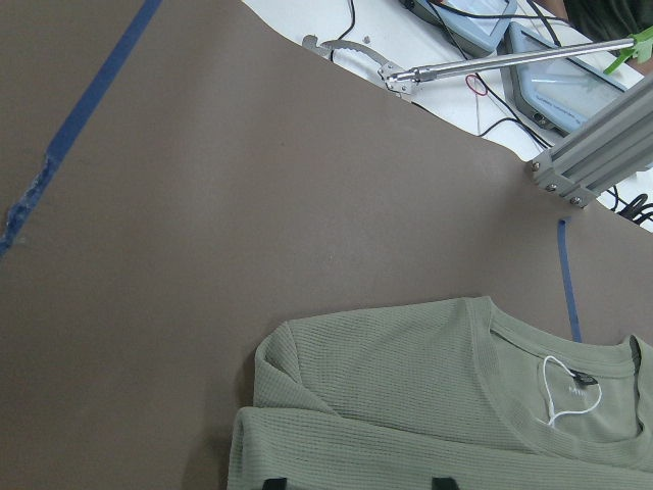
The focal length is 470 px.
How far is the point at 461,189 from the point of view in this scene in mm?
411

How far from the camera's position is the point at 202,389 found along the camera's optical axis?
0.780 feet

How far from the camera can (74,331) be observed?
22.4 centimetres

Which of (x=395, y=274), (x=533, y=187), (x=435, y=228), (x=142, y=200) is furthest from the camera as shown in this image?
(x=533, y=187)

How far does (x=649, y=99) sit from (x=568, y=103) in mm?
463

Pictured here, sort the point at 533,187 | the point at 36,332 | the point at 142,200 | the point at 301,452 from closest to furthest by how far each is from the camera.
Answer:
the point at 36,332, the point at 301,452, the point at 142,200, the point at 533,187

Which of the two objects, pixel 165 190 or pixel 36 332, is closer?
pixel 36 332

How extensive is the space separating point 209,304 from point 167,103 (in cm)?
14.1

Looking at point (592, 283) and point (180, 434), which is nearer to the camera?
point (180, 434)

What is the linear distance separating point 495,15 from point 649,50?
1.351 ft

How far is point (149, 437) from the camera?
21.7cm

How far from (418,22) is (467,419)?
63.6 centimetres

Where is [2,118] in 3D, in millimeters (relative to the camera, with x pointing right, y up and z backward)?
(-176, 70, -256)

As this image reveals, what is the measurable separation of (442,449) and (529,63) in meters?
0.706

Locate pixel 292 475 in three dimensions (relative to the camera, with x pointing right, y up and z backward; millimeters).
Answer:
(-17, -114, -237)

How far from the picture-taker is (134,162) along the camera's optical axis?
0.280 m

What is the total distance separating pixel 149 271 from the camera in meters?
0.254

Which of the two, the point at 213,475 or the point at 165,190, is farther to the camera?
the point at 165,190

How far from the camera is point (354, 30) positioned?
648 millimetres

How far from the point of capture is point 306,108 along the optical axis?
0.369 metres

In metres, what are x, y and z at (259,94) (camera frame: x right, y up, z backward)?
(-0.050, 0.114, -0.353)

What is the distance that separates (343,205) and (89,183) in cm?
16.3

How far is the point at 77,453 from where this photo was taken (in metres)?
0.202
